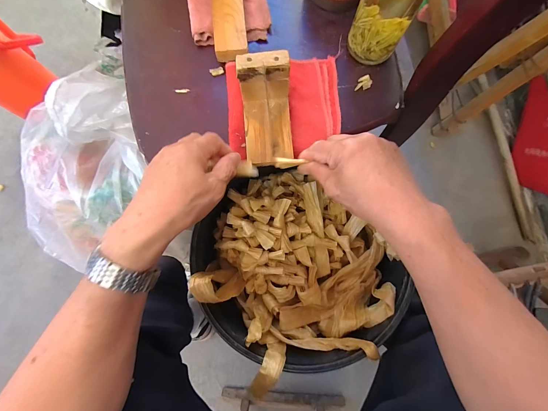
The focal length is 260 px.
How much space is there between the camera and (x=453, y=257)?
0.211 metres

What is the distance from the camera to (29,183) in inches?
20.51

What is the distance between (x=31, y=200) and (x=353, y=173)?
631mm

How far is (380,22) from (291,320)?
17.07 inches

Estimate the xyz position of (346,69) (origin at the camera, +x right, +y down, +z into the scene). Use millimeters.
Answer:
(107, -199, 382)

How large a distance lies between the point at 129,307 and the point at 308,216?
30.4 cm

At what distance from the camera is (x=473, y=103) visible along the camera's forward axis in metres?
0.708

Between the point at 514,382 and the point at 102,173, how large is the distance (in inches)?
23.20

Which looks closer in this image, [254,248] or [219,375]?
[254,248]

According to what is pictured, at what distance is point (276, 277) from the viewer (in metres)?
0.434

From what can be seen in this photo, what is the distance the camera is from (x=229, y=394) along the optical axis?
2.235 feet

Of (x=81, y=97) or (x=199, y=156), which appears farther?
(x=81, y=97)

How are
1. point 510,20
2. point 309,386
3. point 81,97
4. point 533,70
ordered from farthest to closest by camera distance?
point 309,386
point 533,70
point 81,97
point 510,20

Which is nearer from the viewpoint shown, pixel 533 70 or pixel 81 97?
pixel 81 97

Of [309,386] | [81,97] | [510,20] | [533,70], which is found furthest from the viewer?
[309,386]

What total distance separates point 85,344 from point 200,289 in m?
0.149

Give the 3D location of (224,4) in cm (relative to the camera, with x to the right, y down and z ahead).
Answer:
(-7.1, -28.7, 37.4)

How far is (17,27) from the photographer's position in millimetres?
942

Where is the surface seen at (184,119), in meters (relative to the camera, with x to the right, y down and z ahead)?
(-0.128, -0.123, 0.374)

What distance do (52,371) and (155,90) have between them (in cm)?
33.9

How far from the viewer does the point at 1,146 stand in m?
0.844

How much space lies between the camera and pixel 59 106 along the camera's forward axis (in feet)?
1.245

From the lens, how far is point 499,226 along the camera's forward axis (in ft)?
2.583
